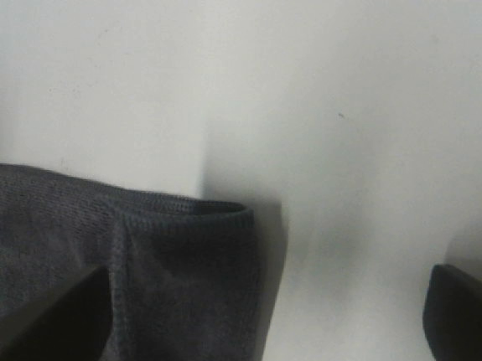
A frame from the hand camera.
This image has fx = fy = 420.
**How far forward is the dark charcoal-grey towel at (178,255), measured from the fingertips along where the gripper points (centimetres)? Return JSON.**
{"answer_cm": 2.7}

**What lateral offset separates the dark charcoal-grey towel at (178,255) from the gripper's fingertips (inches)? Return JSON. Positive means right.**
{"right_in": -1.2}

